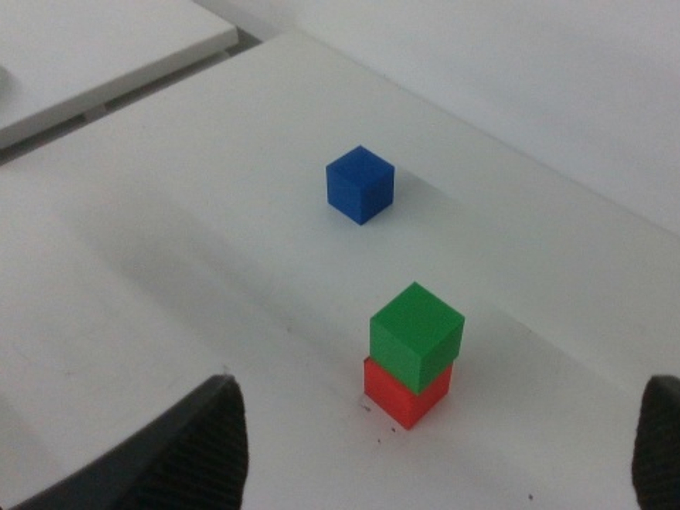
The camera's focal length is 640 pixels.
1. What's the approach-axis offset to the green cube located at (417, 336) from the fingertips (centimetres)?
Still 30.7 cm.
